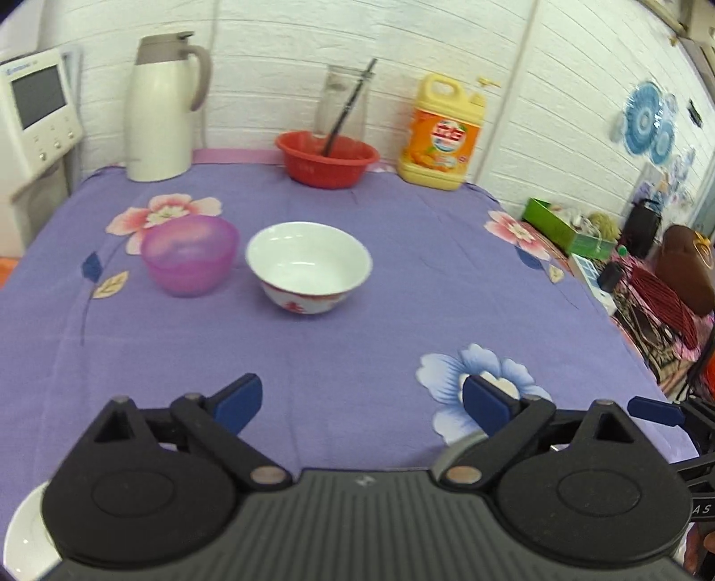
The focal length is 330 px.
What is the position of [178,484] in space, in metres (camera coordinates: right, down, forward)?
(-0.036, 0.035, 0.048)

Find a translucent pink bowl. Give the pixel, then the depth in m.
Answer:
(190, 254), 0.328 m

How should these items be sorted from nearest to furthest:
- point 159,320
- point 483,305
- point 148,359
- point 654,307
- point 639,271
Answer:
point 148,359 < point 159,320 < point 483,305 < point 654,307 < point 639,271

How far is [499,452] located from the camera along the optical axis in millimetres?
66

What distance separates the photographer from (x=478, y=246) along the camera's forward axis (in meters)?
0.50

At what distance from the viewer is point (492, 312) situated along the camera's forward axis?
1.258ft

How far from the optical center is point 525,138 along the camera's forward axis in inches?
29.96

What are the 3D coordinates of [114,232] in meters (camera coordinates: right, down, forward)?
(-0.328, -0.084, 0.332)

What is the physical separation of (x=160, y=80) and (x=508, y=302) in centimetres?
61.5

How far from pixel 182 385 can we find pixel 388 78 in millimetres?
663

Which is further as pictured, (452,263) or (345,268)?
(452,263)

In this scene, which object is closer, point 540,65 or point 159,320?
point 159,320

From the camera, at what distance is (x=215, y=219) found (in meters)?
0.32

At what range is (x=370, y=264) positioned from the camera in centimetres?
30.5

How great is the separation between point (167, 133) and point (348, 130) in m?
0.31

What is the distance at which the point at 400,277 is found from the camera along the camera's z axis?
394 millimetres

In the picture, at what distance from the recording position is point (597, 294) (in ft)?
2.07

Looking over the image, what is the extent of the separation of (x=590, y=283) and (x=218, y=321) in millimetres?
757
